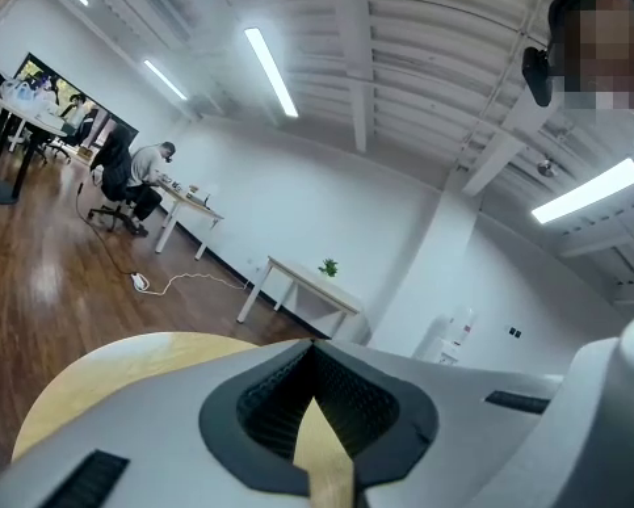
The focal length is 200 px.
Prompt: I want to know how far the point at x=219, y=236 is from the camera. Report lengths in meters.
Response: 2.893 m

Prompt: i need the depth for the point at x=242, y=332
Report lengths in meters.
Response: 1.624 m

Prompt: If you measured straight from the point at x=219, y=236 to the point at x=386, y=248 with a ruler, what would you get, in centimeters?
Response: 242.6 cm

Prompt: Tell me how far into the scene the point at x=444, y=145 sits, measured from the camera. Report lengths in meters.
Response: 1.882 m

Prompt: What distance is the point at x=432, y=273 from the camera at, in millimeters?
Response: 2047 mm

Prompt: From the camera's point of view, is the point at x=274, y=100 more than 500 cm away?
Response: No

